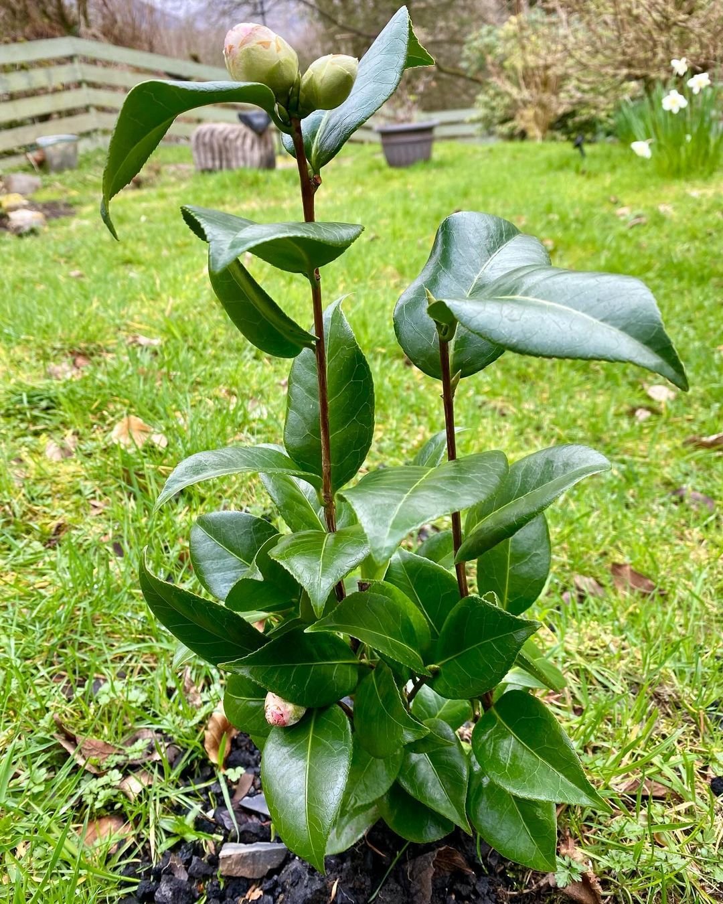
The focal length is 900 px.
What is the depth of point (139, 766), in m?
0.57
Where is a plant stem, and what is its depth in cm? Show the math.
Location: (320, 333)
Endpoints: (298, 119), (331, 532)
Size in pixels = √((331 - 298)² + (532 - 119)²) = 414 px
Real size ≈ 17.9 cm
Depth = focal length · real size / size in pixels = 900 · 17.9 / 414 = 38.9 cm
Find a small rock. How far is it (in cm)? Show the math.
Location: (250, 859)
Endpoints: (219, 862), (286, 854)
Size in pixels = √((286 - 219)² + (862 - 854)²) = 67 px
Real size ≈ 3.8 cm
Depth = focal length · real size / size in pixels = 900 · 3.8 / 67 = 51.0 cm
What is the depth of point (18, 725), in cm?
57.0
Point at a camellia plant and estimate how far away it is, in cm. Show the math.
Location: (348, 539)
Endpoints: (329, 58), (424, 836)
Size in pixels = √((424 - 329)² + (836 - 58)²) = 784 px
Real size ≈ 35.8 cm
Depth = focal length · real size / size in pixels = 900 · 35.8 / 784 = 41.1 cm
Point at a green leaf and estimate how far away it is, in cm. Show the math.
Location: (568, 317)
Endpoints: (433, 294), (671, 343)
Size in pixels = √((671 - 433)² + (343 - 294)²) = 243 px
Real size ≈ 8.3 cm
Depth = focal length · real size / size in pixels = 900 · 8.3 / 243 = 30.7 cm
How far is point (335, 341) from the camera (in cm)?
42.8
